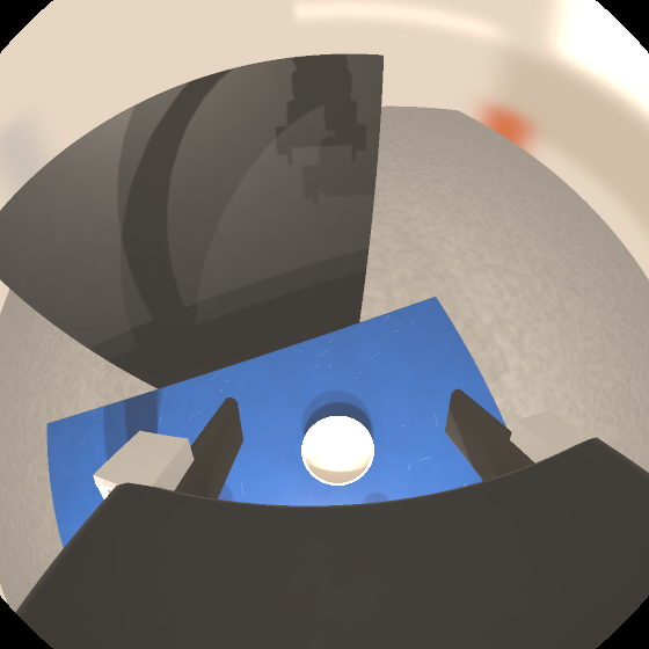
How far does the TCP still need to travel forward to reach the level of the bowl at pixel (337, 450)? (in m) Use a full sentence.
Projected onto the approach axis, the distance from the fingertips to the bowl at pixel (337, 450) comes to 0.243 meters.
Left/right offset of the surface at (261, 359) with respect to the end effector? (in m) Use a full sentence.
The horizontal offset in the image from the tool tip to the surface at (261, 359) is 0.112 meters to the left.
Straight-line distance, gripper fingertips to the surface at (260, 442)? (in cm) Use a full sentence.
The Euclidean distance from the gripper fingertips to the surface at (260, 442) is 34.1 centimeters.
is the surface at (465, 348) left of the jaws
No.
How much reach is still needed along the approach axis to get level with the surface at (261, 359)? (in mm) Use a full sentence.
The axial distance from the jaws to the surface at (261, 359) is 348 millimeters.
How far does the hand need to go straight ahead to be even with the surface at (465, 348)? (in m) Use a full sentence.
Projected onto the approach axis, the distance from the fingertips to the surface at (465, 348) comes to 0.333 meters.
